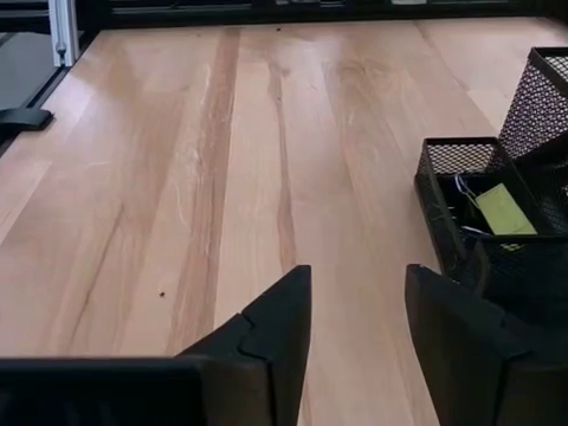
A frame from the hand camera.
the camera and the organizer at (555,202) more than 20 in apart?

no

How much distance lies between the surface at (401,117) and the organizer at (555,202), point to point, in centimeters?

16.4 cm

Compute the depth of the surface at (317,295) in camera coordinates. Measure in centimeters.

21.9 cm

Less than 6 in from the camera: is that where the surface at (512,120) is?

no

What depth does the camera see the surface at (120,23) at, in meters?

0.527 m

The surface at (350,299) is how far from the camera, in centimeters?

21.5 cm

